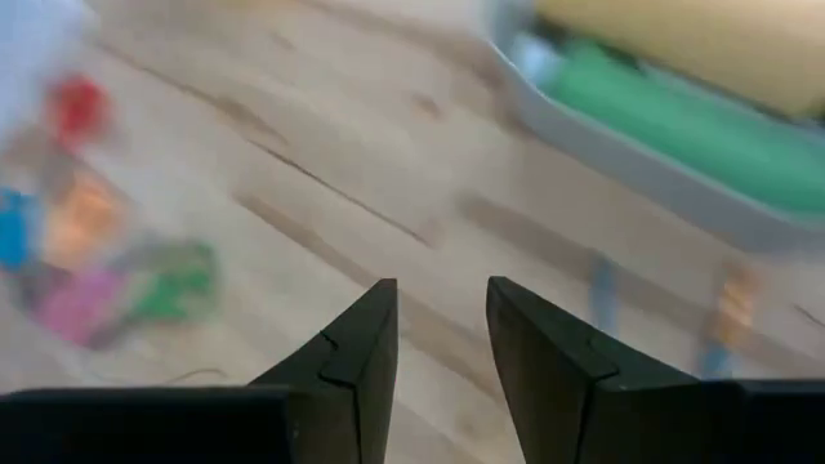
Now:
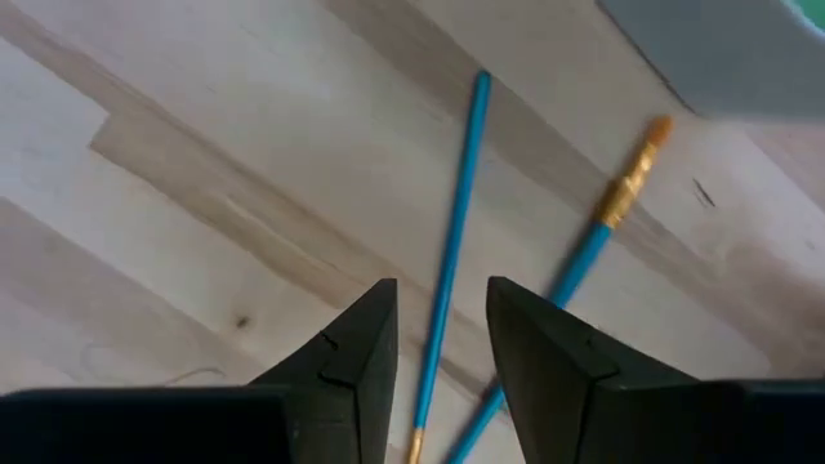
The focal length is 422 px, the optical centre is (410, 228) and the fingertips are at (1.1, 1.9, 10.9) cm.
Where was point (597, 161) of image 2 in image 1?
[695, 300]
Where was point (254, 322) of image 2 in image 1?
[478, 432]
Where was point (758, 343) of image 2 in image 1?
out of view
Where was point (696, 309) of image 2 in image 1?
out of view
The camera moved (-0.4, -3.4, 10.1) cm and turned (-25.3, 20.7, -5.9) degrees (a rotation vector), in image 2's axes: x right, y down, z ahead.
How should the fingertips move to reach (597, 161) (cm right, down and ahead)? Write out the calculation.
In image 1: (695, 300)
Lens distortion: small
Corrected for the turn = (695, 300) rotated by (25.3, -20.7, 5.9) degrees = (512, 130)
Disparity in x = 512 - 597 = -85 px
Pixels from centre = 512 - 410 = 102 px
Depth = (focal length × move right - pixels from centre × move ahead) / disparity = (422 × (-0.4) - 102 × 10.1) / (-85) = (-168.8 - 1030.2) / (-85) = -1199 / (-85) = 14.1 cm
Right of the camera = (x - centre x) × depth / focal length = (597 - 410) × 14.1 / 422 = 6.2 cm
Down from the camera = (y - centre y) × depth / focal length = (161 - 228) × 14.1 / 422 = -2.2 cm
Offset = (right, down, depth) - fingertips = (6.2, -2.2, 14.1) - (1.1, 1.9, 10.9) = (5.1, -4.1, 3.2) cm
If I closed now, would that point be between the fingertips? no
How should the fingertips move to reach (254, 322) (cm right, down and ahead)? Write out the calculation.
In image 1: (478, 432)
Lens distortion: small
Corrected for the turn = (478, 432) rotated by (25.3, -20.7, 5.9) degrees = (312, 229)
Disparity in y = 229 - 322 = -93 px
Pixels from centre = 229 - 228 = 1 px
Depth = (focal length × move down - pixels from centre × move ahead) / disparity = (422 × (-3.4) - 1 × 10.1) / (-93) = (-1434.8 - 10.1) / (-93) = -1444.9 / (-93) = 15.5 cm
Right of the camera = (x - centre x) × depth / focal length = (254 - 410) × 15.5 / 422 = -5.7 cm
Down from the camera = (y - centre y) × depth / focal length = (322 - 228) × 15.5 / 422 = 3.5 cm
Offset = (right, down, depth) - fingertips = (-5.7, 3.5, 15.5) - (1.1, 1.9, 10.9) = (-6.8, 1.6, 4.6) cm
If I closed now, would that point be between the fingertips? no
